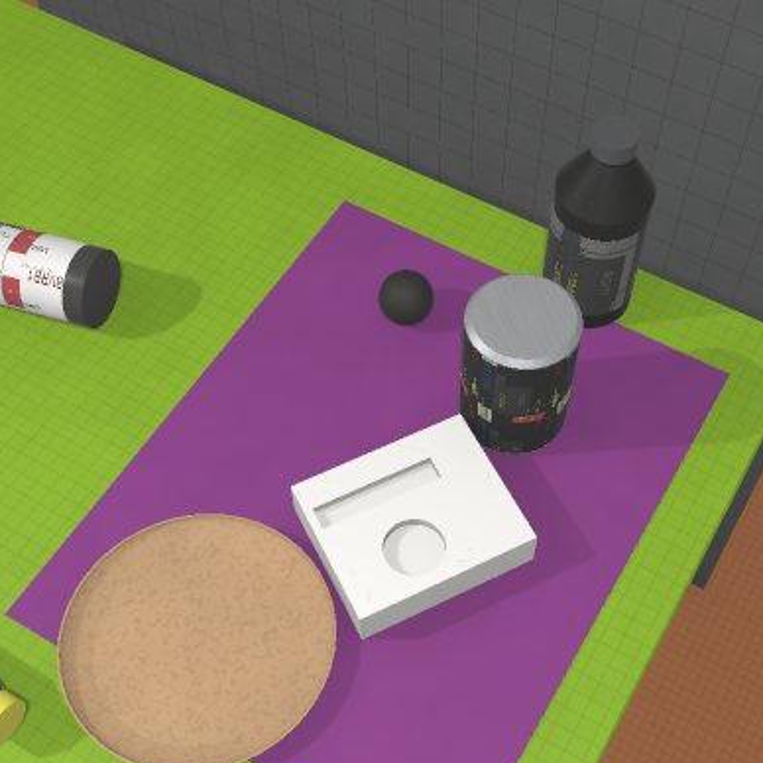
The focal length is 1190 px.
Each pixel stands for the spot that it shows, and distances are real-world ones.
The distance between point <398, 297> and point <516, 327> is 13.4cm.
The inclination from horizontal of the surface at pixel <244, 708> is 0 degrees.
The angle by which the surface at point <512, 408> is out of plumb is 0 degrees.
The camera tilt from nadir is 34 degrees.
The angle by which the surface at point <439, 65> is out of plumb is 0 degrees.
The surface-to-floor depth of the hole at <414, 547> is 0.8cm.
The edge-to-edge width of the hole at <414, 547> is 4.0cm.
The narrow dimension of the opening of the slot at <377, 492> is 1.6cm.
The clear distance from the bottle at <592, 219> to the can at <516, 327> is 5.1cm.
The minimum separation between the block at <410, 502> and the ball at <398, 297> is 9.3cm.
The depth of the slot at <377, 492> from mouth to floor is 0.7cm.
